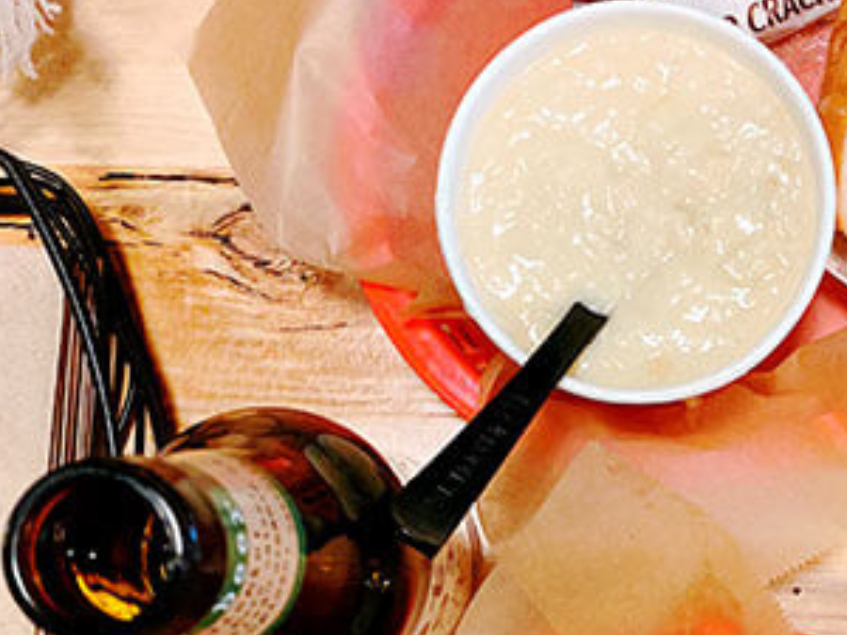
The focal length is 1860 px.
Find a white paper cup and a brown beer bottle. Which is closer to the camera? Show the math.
White paper cup: at (608, 21), depth ≈ 45.1 cm
Brown beer bottle: at (238, 557), depth ≈ 35.1 cm
Comparison: 35.1 < 45.1
Answer: brown beer bottle
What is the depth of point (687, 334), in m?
0.453
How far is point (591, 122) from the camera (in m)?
0.455
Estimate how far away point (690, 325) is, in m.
0.453
